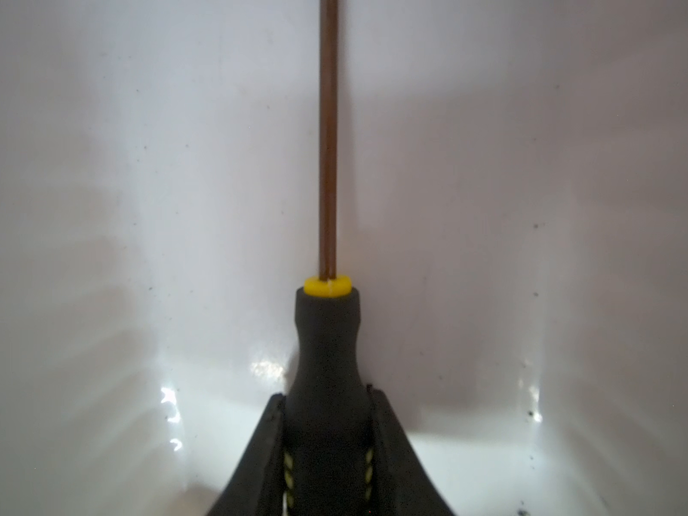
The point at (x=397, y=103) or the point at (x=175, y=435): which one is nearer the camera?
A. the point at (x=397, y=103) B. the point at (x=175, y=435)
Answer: A
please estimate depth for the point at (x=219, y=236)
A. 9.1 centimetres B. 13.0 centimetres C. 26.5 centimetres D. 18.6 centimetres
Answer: A
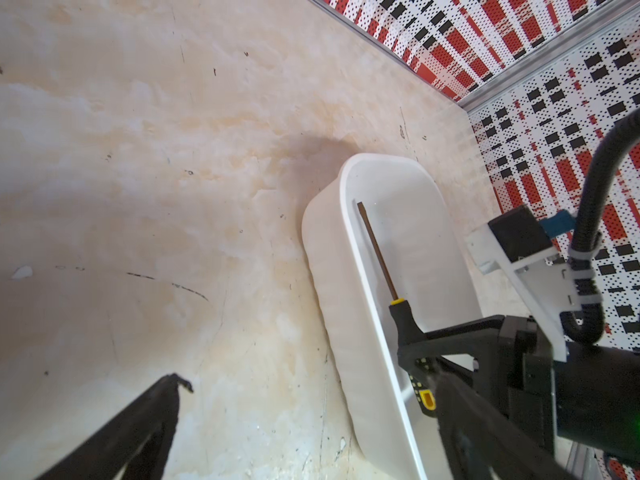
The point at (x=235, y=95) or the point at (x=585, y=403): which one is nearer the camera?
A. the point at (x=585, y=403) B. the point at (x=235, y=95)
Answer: A
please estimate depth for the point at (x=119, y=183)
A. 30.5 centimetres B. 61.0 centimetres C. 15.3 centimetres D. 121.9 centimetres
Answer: C
